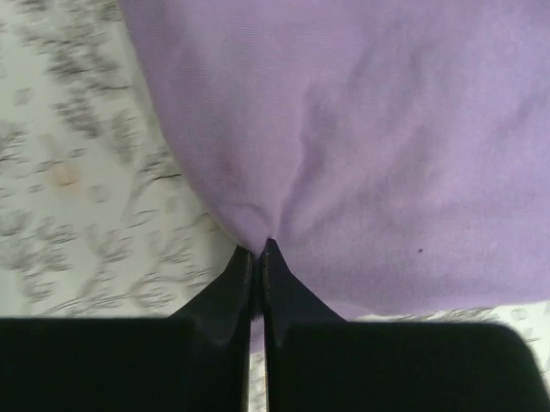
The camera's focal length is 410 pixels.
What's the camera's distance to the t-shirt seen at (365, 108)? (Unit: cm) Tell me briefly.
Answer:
It's 13.8 centimetres away.
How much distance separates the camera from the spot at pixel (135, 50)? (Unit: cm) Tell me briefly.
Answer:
Its depth is about 12.5 centimetres.
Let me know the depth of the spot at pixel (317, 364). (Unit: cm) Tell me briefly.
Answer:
It's 3.2 centimetres away.
